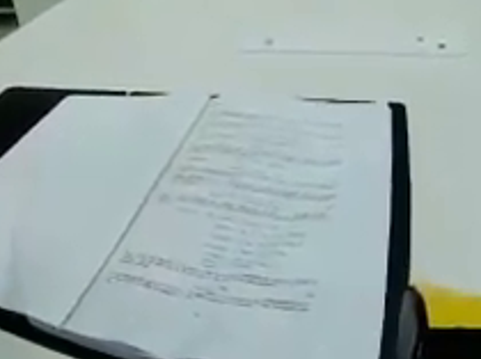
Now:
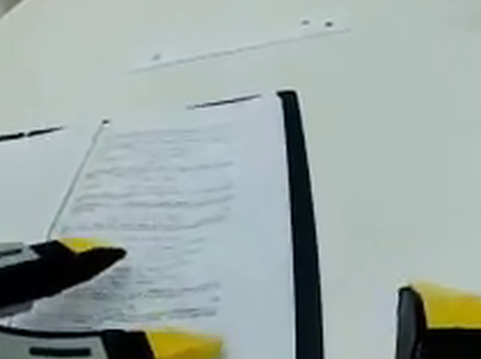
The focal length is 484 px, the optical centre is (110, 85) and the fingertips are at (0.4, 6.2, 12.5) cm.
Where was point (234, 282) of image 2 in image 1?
[329, 282]
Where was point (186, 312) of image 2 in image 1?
[279, 303]
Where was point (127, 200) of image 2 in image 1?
[230, 179]
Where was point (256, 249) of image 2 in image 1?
[354, 253]
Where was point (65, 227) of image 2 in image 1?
[164, 195]
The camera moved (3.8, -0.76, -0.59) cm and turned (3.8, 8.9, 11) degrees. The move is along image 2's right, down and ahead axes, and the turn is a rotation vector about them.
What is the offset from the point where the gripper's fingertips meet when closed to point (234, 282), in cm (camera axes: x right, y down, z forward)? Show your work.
Match in image 1: (329, 282)
Lens distortion: too large to triangulate
Estimated depth ≈ 26.8 cm
Right of the camera ≈ 7.5 cm
Down from the camera ≈ 11.9 cm
Offset = (right, down, depth) − fingertips = (7.5, 11.9, 26.8) − (0.4, 6.2, 12.5) = (7.1, 5.7, 14.3) cm
Between the fingers? no
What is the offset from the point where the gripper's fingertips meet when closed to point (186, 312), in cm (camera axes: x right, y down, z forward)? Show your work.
Match in image 1: (279, 303)
Lens distortion: too large to triangulate
Estimated depth ≈ 26.0 cm
Right of the camera ≈ 4.5 cm
Down from the camera ≈ 13.4 cm
Offset = (right, down, depth) − fingertips = (4.5, 13.4, 26.0) − (0.4, 6.2, 12.5) = (4.1, 7.2, 13.5) cm
Between the fingers? no
